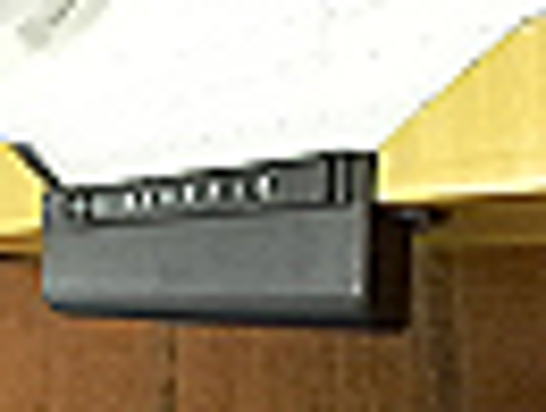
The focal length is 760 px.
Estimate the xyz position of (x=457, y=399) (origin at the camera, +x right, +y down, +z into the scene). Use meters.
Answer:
(0.268, 0.280, 1.096)

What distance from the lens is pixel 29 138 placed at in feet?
1.756

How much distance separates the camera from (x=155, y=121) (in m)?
0.442

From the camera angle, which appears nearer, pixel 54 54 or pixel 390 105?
pixel 390 105

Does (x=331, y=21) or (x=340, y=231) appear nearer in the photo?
(x=340, y=231)

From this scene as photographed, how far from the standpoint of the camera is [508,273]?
1074mm

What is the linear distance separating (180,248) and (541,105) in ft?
0.541

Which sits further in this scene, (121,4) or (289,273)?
(121,4)

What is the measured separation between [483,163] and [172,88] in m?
0.210

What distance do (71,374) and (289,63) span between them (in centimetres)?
152.1

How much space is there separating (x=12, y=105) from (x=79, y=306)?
222 mm

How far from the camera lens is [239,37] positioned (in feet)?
1.312

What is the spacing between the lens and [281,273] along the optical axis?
0.305m

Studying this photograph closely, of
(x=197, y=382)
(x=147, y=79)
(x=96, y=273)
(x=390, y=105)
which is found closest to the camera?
(x=390, y=105)

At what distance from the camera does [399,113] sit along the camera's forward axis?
0.324 m

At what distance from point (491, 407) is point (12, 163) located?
0.788 meters

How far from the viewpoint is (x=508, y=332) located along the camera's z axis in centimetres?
106.0

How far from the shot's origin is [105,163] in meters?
0.474

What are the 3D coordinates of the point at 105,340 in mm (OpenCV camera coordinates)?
(-368, 296, 1684)

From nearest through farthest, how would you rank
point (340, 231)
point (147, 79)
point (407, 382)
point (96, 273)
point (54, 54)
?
point (340, 231) < point (96, 273) < point (147, 79) < point (54, 54) < point (407, 382)

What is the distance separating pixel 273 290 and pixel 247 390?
43.52 inches

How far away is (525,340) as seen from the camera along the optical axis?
1041 mm

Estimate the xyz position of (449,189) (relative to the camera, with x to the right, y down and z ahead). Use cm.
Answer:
(6.7, -0.6, 28.6)
